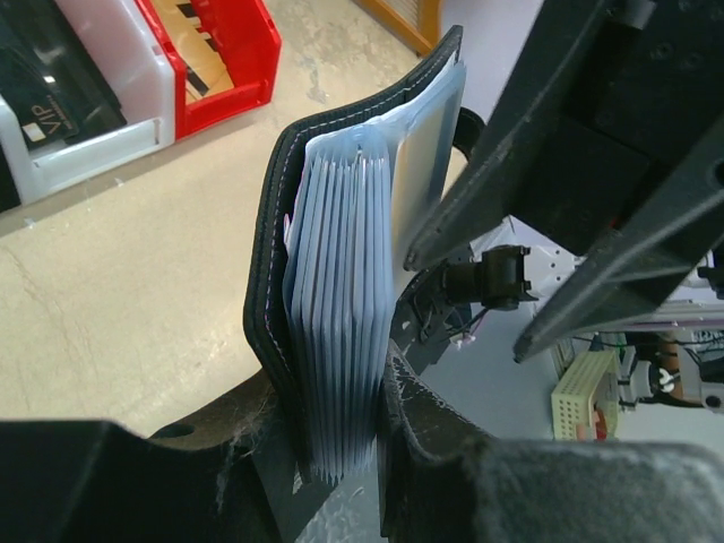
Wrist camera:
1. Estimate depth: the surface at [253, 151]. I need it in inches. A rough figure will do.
18
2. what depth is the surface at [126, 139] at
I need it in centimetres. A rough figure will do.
32
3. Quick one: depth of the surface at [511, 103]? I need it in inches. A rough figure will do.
6
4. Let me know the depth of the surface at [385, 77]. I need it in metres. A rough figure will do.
0.65
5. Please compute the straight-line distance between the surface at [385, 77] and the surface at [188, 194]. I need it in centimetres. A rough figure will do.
38
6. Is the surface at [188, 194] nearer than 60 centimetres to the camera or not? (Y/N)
Y
